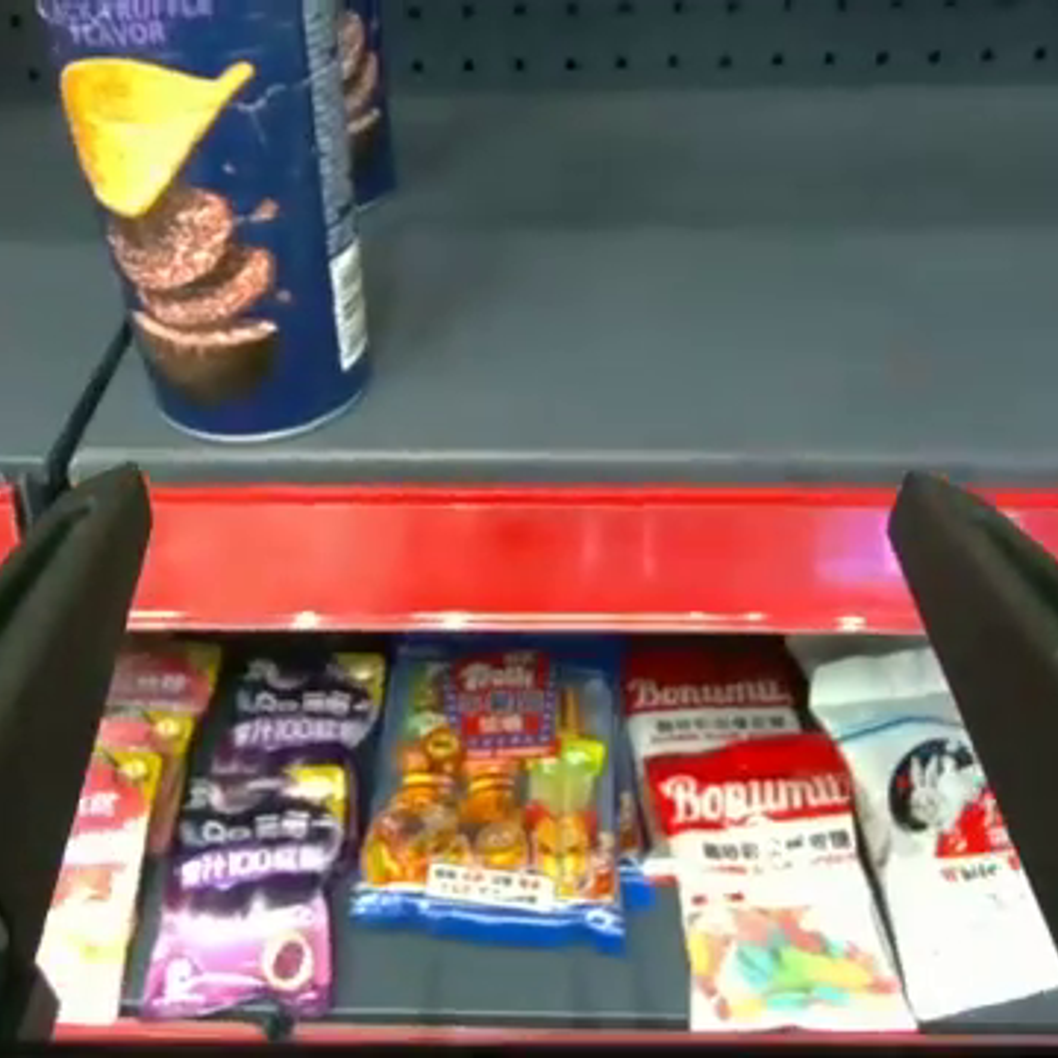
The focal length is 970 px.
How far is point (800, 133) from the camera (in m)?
0.421
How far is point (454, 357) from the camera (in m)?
0.297
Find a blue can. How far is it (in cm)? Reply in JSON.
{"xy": [198, 77], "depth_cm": 21.1}
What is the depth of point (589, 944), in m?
0.556
